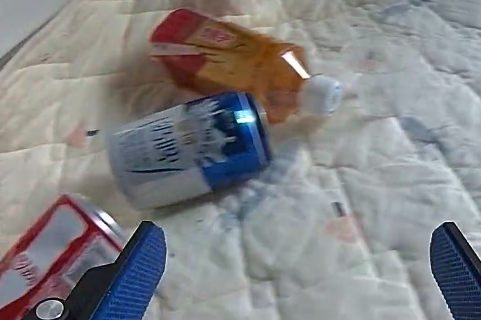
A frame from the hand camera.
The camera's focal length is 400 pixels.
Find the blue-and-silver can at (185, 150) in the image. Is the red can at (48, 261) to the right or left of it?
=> left
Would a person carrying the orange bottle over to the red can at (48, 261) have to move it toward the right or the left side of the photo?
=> left
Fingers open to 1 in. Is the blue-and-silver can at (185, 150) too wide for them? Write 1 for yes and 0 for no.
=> 1
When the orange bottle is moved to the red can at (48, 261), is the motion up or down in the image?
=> down
